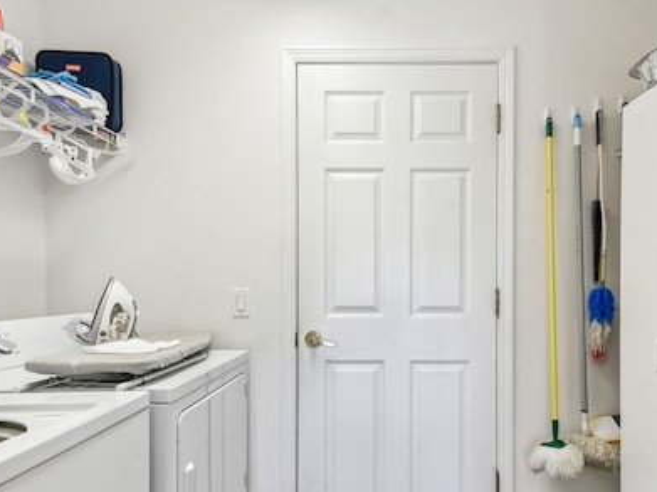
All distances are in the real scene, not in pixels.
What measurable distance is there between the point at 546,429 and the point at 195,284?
62.5 inches

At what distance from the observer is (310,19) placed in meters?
2.23

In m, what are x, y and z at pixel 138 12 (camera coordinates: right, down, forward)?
(-0.77, -0.96, 2.31)

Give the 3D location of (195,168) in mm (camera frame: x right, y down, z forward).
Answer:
(-546, -316, 2254)

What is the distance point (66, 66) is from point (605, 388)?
2539 mm

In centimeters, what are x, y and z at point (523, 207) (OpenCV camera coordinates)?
(81, -16, 206)

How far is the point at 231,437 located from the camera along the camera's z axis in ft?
6.04

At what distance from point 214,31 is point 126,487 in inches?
71.2

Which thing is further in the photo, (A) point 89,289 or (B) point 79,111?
(A) point 89,289

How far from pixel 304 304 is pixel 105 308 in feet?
2.46

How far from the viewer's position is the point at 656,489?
4.88 feet

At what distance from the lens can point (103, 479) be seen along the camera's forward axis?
3.57ft

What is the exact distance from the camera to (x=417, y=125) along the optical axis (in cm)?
216

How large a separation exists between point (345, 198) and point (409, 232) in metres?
0.30

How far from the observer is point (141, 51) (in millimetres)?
2298

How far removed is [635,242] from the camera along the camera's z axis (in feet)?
5.48

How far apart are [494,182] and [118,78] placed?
5.23 feet

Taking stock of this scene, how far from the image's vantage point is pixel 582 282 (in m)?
2.00

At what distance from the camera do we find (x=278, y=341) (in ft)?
7.06
